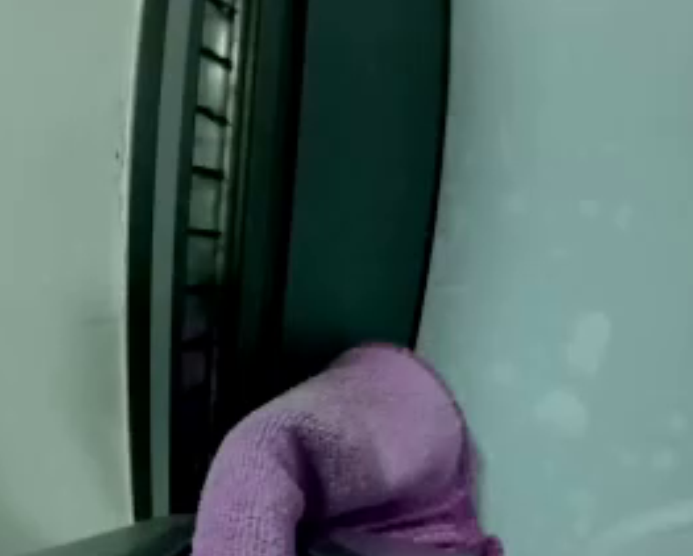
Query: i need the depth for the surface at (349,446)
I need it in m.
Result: 0.100 m
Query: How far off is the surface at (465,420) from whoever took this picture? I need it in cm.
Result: 12.1 cm
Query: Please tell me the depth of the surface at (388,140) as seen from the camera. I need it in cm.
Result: 12.2 cm
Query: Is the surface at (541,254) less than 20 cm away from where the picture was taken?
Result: Yes
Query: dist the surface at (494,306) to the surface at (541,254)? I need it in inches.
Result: 0.8 in
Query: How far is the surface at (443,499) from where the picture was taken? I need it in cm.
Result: 11.7 cm
